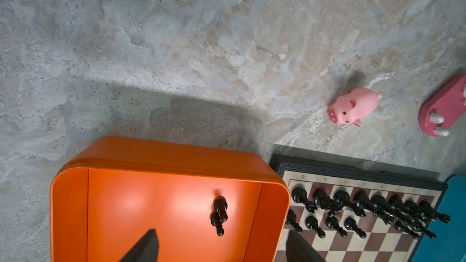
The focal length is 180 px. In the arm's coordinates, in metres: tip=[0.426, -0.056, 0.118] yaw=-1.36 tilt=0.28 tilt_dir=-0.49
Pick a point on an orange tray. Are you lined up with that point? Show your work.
Orange tray: pixel (132, 186)
Going straight down, the gripper lands at: (201, 158)
Gap right in the picture ~ -0.071 m
Gap up in the picture ~ -0.022 m
Picture right, in the arm's axes = (cos(yaw), sin(yaw)) = (cos(-1.36), sin(-1.36)) = (0.209, -0.978)
Picture up, in the arm's axes = (-sin(yaw), cos(yaw)) = (0.978, 0.209)
Move = gap right * picture right + gap up * picture up = -0.071 * (0.209, -0.978) + (-0.022) * (0.978, 0.209) = (-0.036, 0.065) m
Target = tip + move = (0.426, -0.056) + (-0.036, 0.065) = (0.390, 0.009) m
Distance to move = sqrt((-0.036)**2 + 0.065**2) = 0.074 m
Lined up (within 0.02 m)? 0.074 >= 0.02, so no
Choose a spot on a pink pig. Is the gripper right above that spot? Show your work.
Pink pig: pixel (357, 104)
Going straight down, the gripper lands at: (201, 158)
Gap right in the picture ~ 0.159 m
Gap up in the picture ~ 0.054 m
Picture right, in the arm's axes = (cos(yaw), sin(yaw)) = (cos(-1.36), sin(-1.36)) = (0.209, -0.978)
Picture up, in the arm's axes = (-sin(yaw), cos(yaw)) = (0.978, 0.209)
Move = gap right * picture right + gap up * picture up = 0.159 * (0.209, -0.978) + 0.054 * (0.978, 0.209) = (0.086, -0.144) m
Target = tip + move = (0.426, -0.056) + (0.086, -0.144) = (0.512, -0.200) m
Distance to move = sqrt(0.086**2 + (-0.144)**2) = 0.168 m
Lined up (within 0.02 m)? 0.168 >= 0.02, so no
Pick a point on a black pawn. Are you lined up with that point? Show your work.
Black pawn: pixel (310, 221)
Going straight down, the gripper lands at: (201, 158)
Gap right in the picture ~ 0.131 m
Gap up in the picture ~ -0.082 m
Picture right, in the arm's axes = (cos(yaw), sin(yaw)) = (cos(-1.36), sin(-1.36)) = (0.209, -0.978)
Picture up, in the arm's axes = (-sin(yaw), cos(yaw)) = (0.978, 0.209)
Move = gap right * picture right + gap up * picture up = 0.131 * (0.209, -0.978) + (-0.082) * (0.978, 0.209) = (-0.053, -0.145) m
Target = tip + move = (0.426, -0.056) + (-0.053, -0.145) = (0.373, -0.201) m
Distance to move = sqrt((-0.053)**2 + (-0.145)**2) = 0.154 m
Lined up (within 0.02 m)? 0.154 >= 0.02, so no
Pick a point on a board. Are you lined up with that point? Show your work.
Board: pixel (370, 261)
Going straight down, the gripper lands at: (201, 158)
Gap right in the picture ~ 0.251 m
Gap up in the picture ~ -0.172 m
Picture right, in the arm's axes = (cos(yaw), sin(yaw)) = (cos(-1.36), sin(-1.36)) = (0.209, -0.978)
Picture up, in the arm's axes = (-sin(yaw), cos(yaw)) = (0.978, 0.209)
Move = gap right * picture right + gap up * picture up = 0.251 * (0.209, -0.978) + (-0.172) * (0.978, 0.209) = (-0.116, -0.281) m
Target = tip + move = (0.426, -0.056) + (-0.116, -0.281) = (0.310, -0.337) m
Distance to move = sqrt((-0.116)**2 + (-0.281)**2) = 0.304 m
Lined up (within 0.02 m)? 0.304 >= 0.02, so no
